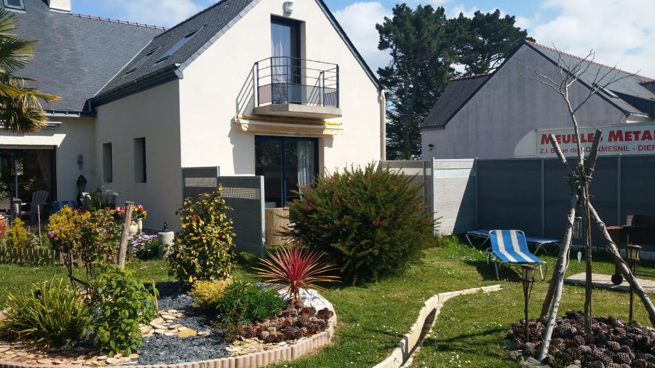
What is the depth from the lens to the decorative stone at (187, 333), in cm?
624.2
